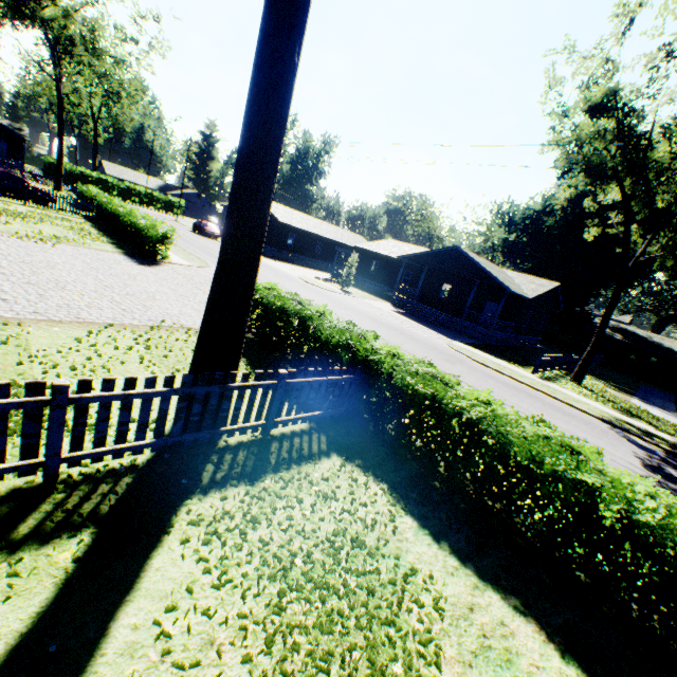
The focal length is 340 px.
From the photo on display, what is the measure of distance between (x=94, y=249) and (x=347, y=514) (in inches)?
704

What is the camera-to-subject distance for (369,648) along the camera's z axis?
3.30 metres

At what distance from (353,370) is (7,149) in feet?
258

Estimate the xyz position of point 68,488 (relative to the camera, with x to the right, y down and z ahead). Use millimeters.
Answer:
(-3184, 1764, 3988)

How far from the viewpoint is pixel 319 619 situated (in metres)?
3.40

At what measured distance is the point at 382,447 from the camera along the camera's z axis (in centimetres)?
705

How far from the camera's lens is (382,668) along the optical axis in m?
3.17

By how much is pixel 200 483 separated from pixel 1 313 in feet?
22.1

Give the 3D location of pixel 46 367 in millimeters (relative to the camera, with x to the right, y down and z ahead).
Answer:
(-5218, 519, 6039)

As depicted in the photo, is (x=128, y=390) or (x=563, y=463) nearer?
(x=128, y=390)

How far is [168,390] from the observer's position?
459cm

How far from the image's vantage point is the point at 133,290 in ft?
39.5

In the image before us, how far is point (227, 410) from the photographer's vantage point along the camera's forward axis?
17.9 ft

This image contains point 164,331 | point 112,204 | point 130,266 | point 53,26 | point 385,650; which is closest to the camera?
point 385,650

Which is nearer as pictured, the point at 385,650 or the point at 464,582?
the point at 385,650

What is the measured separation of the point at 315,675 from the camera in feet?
9.68

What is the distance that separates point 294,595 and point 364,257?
41.0 metres

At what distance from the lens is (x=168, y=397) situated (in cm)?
468

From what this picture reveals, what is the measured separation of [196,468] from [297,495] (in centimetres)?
151

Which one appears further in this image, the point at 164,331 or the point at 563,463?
the point at 164,331

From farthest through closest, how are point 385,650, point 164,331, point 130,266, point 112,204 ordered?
point 112,204 > point 130,266 > point 164,331 > point 385,650

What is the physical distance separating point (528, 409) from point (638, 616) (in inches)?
378

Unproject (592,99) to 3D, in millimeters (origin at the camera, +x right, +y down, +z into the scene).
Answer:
(13364, -12530, 17781)
